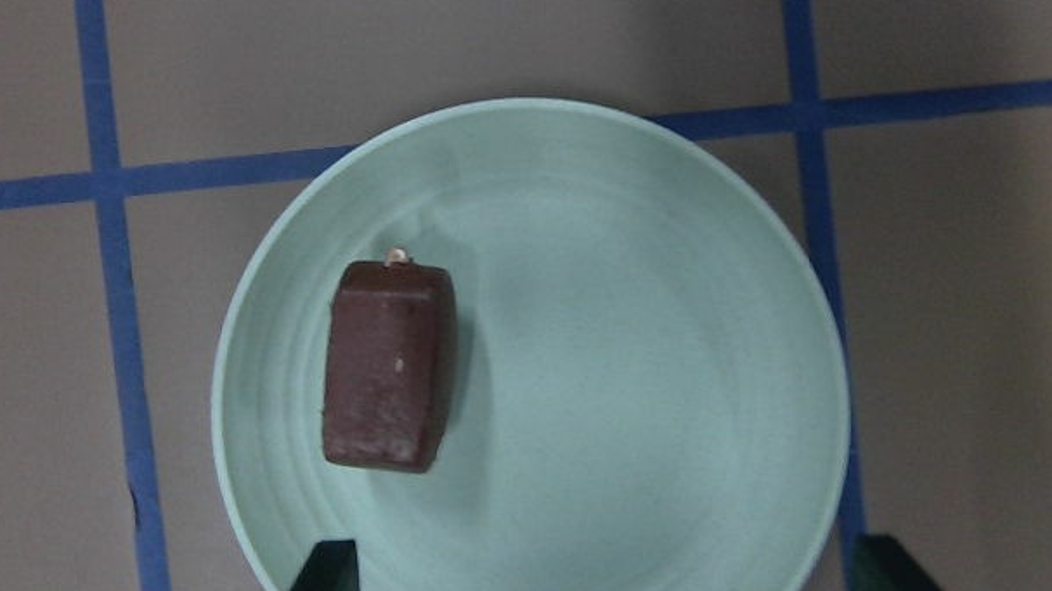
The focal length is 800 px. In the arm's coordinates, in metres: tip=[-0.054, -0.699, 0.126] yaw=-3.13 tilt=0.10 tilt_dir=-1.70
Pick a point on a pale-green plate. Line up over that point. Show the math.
Pale-green plate: at (619, 517)
Going straight down, the gripper lands at: (569, 434)
Error right in the picture ≈ 0.017 m
Error up in the picture ≈ -0.028 m
Picture right, in the arm's axes = (cos(yaw), sin(yaw)) = (cos(-3.13), sin(-3.13)) = (-1.000, -0.012)
Picture up, in the arm's axes = (-sin(yaw), cos(yaw)) = (0.012, -1.000)
Move = error right × picture right + error up × picture up = 0.017 × (-1.000, -0.012) + (-0.028) × (0.012, -1.000) = (-0.017, 0.028) m
Target = tip + move = (-0.054, -0.699) + (-0.017, 0.028) = (-0.071, -0.671) m
Distance to move = √((-0.017)² + 0.028²) = 0.033 m
Lined up before the move (within 0.02 m)? 0.033 ≥ 0.02, so no
